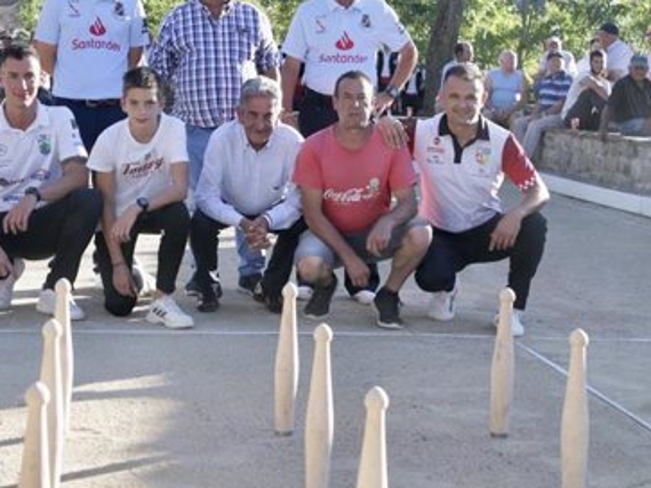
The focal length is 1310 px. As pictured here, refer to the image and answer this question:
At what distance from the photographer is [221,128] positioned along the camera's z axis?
7867 millimetres

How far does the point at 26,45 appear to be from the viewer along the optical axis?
763 cm

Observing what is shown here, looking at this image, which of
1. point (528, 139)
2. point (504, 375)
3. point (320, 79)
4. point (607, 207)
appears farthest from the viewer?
point (528, 139)

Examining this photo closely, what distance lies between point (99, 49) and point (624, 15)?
34.7 m

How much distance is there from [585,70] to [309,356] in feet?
36.7

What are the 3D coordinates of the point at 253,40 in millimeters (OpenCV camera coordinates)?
(-463, -1314, 8437)

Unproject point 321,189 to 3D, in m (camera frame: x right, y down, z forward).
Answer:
(-0.02, -0.32, 7.55)

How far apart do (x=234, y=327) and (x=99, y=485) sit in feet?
9.24

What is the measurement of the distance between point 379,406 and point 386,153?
4109mm

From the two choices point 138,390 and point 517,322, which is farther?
point 517,322

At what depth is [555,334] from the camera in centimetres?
764

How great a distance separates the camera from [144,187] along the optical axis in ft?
25.1

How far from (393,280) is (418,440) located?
232 cm

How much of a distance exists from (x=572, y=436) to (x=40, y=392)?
2.00 metres

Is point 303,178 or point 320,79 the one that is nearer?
point 303,178

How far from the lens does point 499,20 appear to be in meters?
43.8

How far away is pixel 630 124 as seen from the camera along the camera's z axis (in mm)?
16495

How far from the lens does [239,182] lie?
25.9ft

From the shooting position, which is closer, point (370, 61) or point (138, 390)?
point (138, 390)

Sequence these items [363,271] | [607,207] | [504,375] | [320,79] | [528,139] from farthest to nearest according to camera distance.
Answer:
1. [528,139]
2. [607,207]
3. [320,79]
4. [363,271]
5. [504,375]

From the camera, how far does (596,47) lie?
1691 cm

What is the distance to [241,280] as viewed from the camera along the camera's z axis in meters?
8.42

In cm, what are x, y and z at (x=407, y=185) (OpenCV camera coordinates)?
(48, -34, 758)
